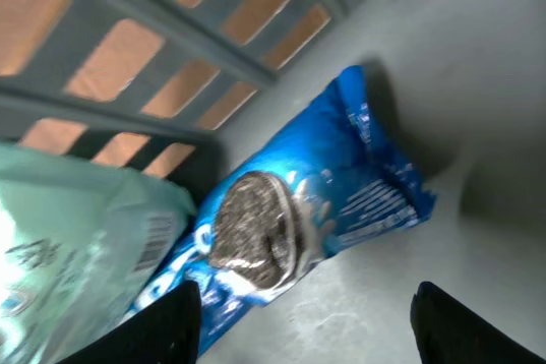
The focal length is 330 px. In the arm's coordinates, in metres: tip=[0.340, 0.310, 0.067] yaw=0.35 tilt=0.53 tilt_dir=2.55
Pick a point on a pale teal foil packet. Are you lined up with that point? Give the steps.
Pale teal foil packet: at (81, 222)
Spot straight below the gripper: (338, 260)
Gap right in the image ≈ -0.066 m
Gap up in the image ≈ 0.021 m
Image right, in the arm's axes = (cos(yaw), sin(yaw)) = (cos(0.35), sin(0.35)) = (0.939, 0.343)
Image up, in the arm's axes = (-sin(yaw), cos(yaw)) = (-0.343, 0.939)
Move = gap right * image right + gap up * image up = -0.066 * (0.939, 0.343) + 0.021 * (-0.343, 0.939) = (-0.069, -0.003) m
Target = tip + move = (0.340, 0.310) + (-0.069, -0.003) = (0.271, 0.307) m
Distance to move = sqrt((-0.069)^2 + (-0.003)^2) = 0.069 m
Lined up (within 0.02 m)? 0.069 >= 0.02, so no
